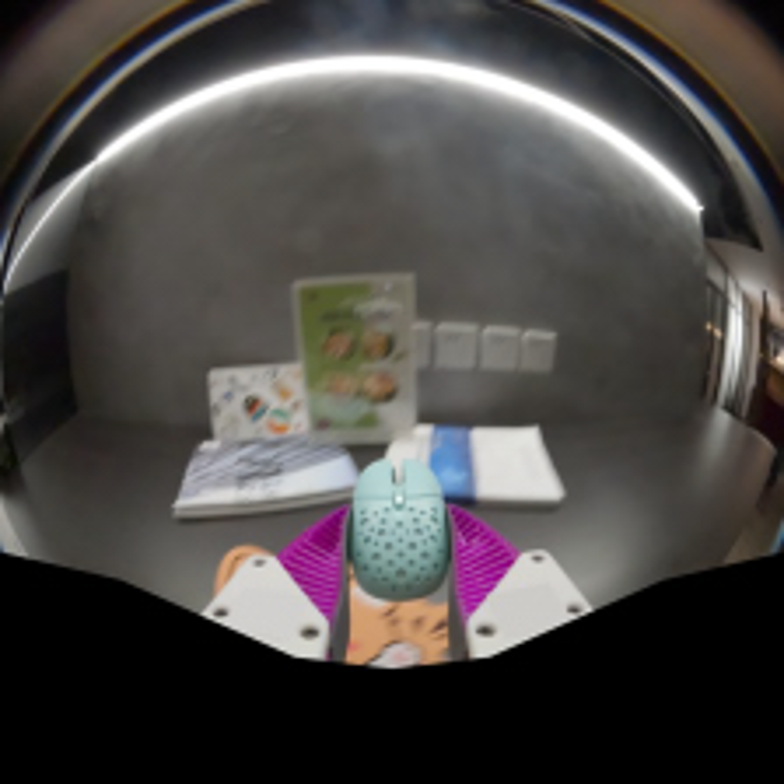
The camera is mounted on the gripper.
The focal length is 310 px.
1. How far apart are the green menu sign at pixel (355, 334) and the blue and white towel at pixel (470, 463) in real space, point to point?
30.2cm
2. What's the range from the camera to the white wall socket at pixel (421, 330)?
61.5cm
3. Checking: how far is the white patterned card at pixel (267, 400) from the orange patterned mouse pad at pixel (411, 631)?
50.8cm
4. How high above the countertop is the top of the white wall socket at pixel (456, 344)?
23.4cm
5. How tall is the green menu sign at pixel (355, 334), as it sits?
31.2cm
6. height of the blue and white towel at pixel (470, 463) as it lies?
3.4cm
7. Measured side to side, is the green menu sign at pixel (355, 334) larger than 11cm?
yep
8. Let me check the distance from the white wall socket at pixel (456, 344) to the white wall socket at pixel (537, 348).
19.8cm
